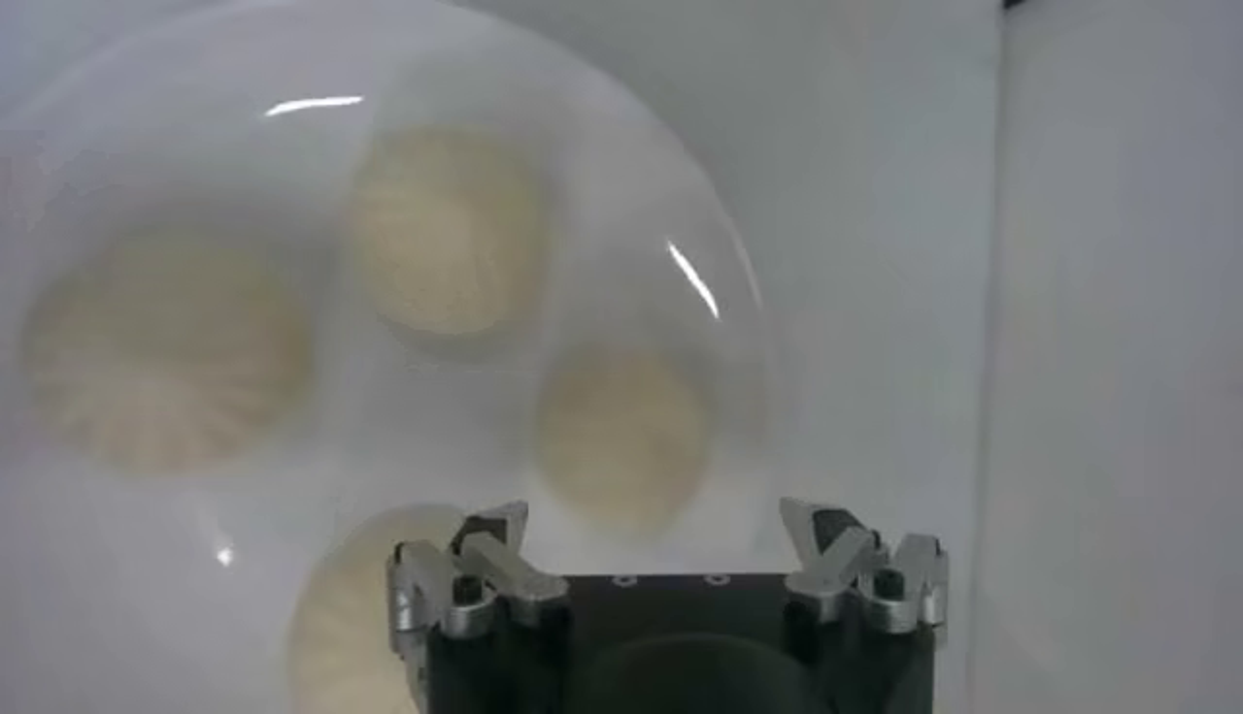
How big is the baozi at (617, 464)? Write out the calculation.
Physical span ≈ 8.7 cm
Edge pixels: (606, 531), (639, 348)
Span in the image = sqrt((639 - 606)^2 + (531 - 348)^2) = 186 px
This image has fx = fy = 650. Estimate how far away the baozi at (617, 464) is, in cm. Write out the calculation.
Distance = focal length * physical span / span in the image = 650 * 8.7 / 186 = 30.4 cm
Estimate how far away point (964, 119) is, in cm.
39.0
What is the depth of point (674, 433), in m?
0.31
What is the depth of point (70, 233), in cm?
20.8
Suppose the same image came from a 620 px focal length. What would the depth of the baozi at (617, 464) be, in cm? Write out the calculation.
Distance = focal length * physical span / span in the image = 620 * 8.7 / 186 = 29.0 cm
